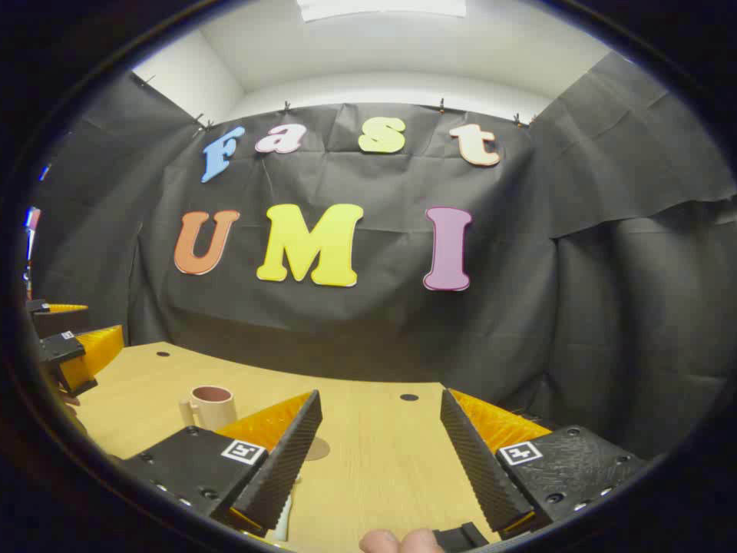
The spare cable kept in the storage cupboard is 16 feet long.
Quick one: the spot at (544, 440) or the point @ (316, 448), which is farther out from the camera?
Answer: the point @ (316, 448)
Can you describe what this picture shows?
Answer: A fisheye view shows a pair of black and orange gripper jaws over a light wooden table with a mug on it, in front of a black curtain with colorful letters attached.
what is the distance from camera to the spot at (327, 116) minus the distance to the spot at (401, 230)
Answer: 23.4 cm
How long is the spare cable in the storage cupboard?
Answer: The spare cable is 16 feet long.
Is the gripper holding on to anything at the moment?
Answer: No, its jaws are open and empty.
